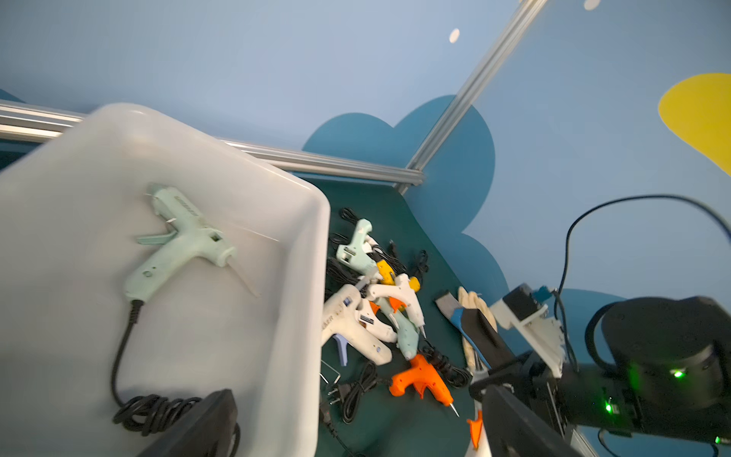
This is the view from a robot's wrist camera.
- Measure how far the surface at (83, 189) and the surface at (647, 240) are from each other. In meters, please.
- About 0.908 metres apart.
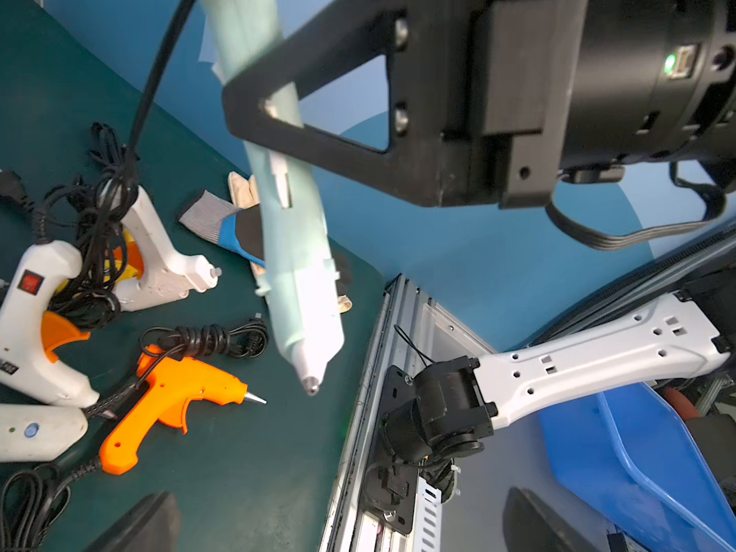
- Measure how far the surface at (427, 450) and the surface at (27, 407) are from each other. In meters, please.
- About 0.358 metres apart.
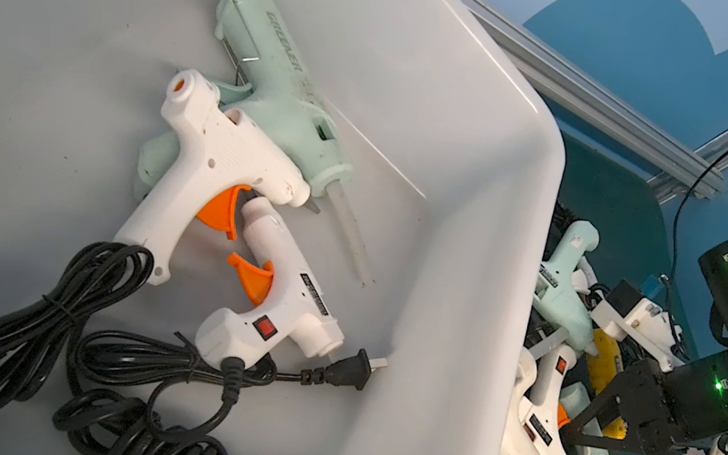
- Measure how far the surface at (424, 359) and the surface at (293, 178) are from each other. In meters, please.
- About 0.135 metres apart.
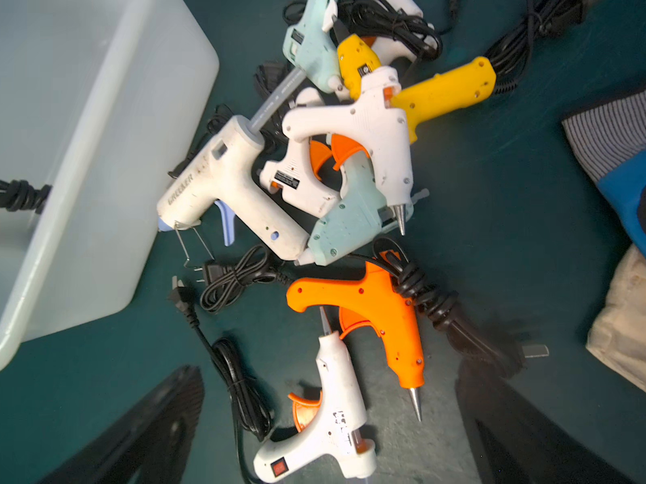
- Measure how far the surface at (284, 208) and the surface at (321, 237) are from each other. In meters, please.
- About 0.078 metres apart.
